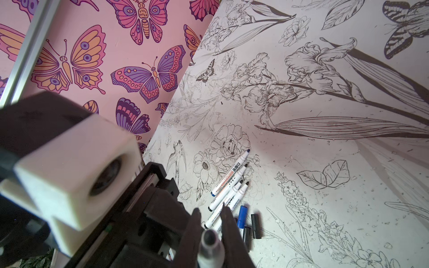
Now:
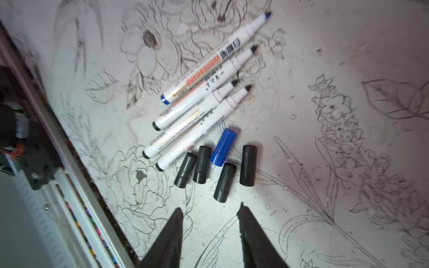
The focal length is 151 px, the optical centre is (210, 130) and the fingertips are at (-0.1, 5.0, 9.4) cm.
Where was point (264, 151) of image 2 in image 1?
[263, 216]
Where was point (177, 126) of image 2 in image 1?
[219, 207]
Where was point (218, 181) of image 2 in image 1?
[243, 238]
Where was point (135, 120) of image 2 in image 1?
[200, 207]
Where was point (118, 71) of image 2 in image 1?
[192, 182]
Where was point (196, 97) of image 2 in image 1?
[226, 191]
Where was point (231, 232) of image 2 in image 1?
out of view
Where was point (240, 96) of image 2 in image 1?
[244, 188]
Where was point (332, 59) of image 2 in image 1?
[280, 164]
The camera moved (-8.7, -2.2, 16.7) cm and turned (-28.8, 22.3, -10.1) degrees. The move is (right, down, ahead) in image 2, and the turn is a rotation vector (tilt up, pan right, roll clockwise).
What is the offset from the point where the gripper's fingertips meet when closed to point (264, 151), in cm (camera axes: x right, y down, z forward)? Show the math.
Same point in image 1: (263, 216)
Lens distortion: small
Without the rotation = (263, 216) rotated by (28.8, -22.3, 10.1) degrees = (192, 132)
Parallax in x = 192 - 264 = -72 px
Pixels from centre = 192 - 210 = -18 px
Depth = (focal length * move right - pixels from centre * move ahead) / parallax = (151 * (-8.7) - (-18) * 16.7) / (-72) = (-1313.7 - (-300.6)) / (-72) = -1013.1 / (-72) = 14.1 cm
Right of the camera = (x - centre x) * depth / focal length = (264 - 210) * 14.1 / 151 = 5.0 cm
Down from the camera = (y - centre y) * depth / focal length = (151 - 130) * 14.1 / 151 = 2.0 cm
From the fingertips = (right, down, depth) - fingertips = (5.0, 2.0, 14.1) - (-0.1, 5.0, 9.4) = (5.1, -3.0, 4.7) cm
Is that point where the fingertips would close? no
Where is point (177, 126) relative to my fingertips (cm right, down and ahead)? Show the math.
Same point in image 1: (219, 207)
Lens distortion: small
Without the rotation = (219, 207) rotated by (28.8, -22.3, 10.1) degrees = (153, 122)
Parallax in x = 153 - 177 = -24 px
Pixels from centre = 153 - 210 = -57 px
Depth = (focal length * move right - pixels from centre * move ahead) / parallax = (151 * (-8.7) - (-57) * 16.7) / (-24) = (-1313.7 - (-951.9)) / (-24) = -361.8 / (-24) = 15.1 cm
Right of the camera = (x - centre x) * depth / focal length = (177 - 210) * 15.1 / 151 = -3.3 cm
Down from the camera = (y - centre y) * depth / focal length = (126 - 130) * 15.1 / 151 = -0.4 cm
From the fingertips = (right, down, depth) - fingertips = (-3.3, -0.4, 15.1) - (-0.1, 5.0, 9.4) = (-3.2, -5.4, 5.7) cm
Is that point where the fingertips would close? no
